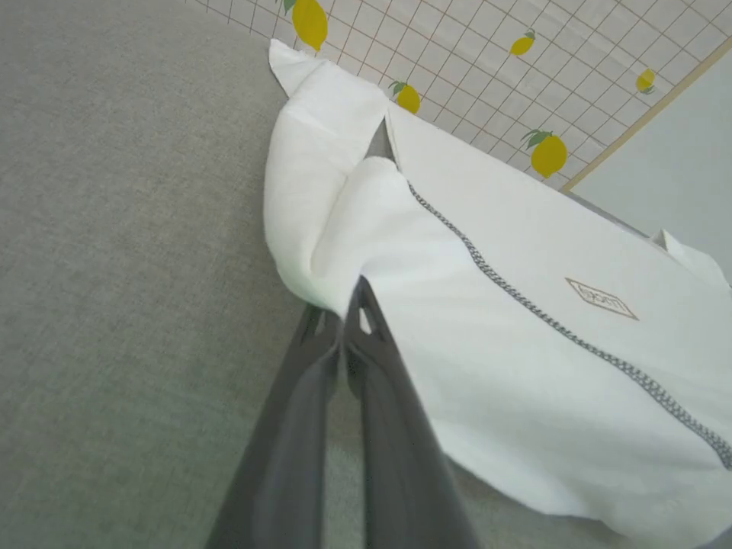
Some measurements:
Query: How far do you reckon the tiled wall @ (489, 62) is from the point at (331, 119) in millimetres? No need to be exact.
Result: 658 millimeters.
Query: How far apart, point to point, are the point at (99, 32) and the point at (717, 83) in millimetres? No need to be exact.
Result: 1077 millimeters.
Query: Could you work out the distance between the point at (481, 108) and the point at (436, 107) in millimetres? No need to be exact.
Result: 95 millimeters.
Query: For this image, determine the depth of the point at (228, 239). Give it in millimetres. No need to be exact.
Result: 180 millimeters.
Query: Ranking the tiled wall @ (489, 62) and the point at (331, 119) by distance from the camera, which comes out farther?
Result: The tiled wall @ (489, 62).
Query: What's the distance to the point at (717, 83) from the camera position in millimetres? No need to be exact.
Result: 781 millimeters.
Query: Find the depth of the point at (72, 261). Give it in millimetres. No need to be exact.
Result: 142 millimeters.
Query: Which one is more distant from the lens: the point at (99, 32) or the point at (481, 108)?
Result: The point at (481, 108).
